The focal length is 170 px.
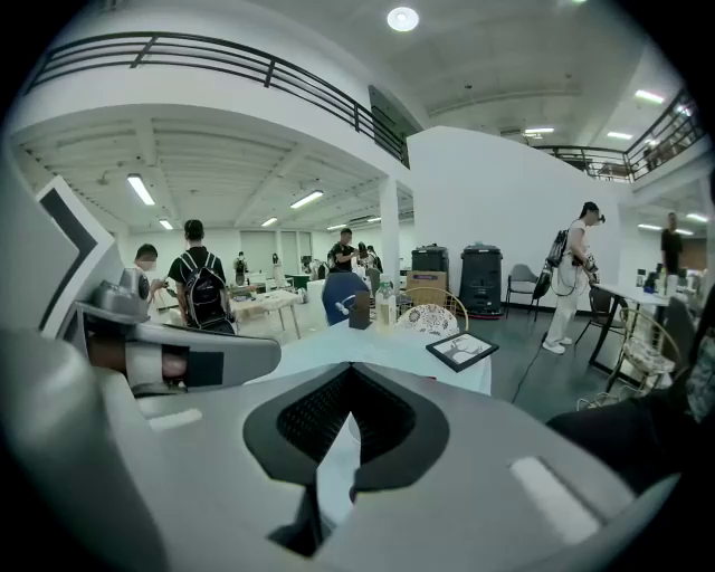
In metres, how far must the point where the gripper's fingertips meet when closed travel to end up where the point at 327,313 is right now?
1.31

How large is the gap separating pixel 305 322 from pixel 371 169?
292.8 centimetres

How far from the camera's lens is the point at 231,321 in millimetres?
1367

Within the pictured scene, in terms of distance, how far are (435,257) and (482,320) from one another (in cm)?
116.1

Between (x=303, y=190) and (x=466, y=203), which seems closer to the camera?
(x=466, y=203)

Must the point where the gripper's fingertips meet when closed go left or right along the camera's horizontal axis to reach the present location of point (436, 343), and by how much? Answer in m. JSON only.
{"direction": "right", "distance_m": 0.282}

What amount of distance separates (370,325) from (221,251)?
5950mm

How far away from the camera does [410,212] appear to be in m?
5.16

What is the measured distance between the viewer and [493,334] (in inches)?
66.14

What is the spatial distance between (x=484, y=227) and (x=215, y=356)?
10.914 feet

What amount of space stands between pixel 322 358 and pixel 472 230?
3093 mm

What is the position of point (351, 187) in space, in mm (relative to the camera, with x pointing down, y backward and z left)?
(-2206, -3608, 115)

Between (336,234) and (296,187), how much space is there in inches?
101.44

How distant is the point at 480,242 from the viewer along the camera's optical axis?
7.398 ft

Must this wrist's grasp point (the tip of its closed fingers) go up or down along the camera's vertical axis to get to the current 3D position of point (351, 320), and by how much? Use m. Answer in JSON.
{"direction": "down", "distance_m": 0.117}

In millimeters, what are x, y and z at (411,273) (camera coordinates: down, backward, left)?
(-141, -2505, -845)

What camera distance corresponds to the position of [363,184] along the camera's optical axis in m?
3.47

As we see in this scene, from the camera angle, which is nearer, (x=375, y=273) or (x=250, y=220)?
(x=375, y=273)

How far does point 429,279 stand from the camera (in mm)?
2356

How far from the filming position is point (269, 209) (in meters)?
4.38

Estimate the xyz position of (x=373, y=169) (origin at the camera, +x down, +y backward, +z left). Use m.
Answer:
(-1.750, -2.323, -0.268)

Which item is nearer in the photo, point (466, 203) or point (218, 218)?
point (466, 203)

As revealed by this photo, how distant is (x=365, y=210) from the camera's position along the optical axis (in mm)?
5260

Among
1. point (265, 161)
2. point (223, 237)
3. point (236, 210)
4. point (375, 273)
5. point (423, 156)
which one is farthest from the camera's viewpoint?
point (223, 237)

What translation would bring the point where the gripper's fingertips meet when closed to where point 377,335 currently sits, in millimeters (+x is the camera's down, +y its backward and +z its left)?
(162, -555, -90)

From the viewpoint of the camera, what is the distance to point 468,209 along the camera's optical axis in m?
2.48

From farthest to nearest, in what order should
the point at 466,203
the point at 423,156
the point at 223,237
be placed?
the point at 223,237 → the point at 423,156 → the point at 466,203
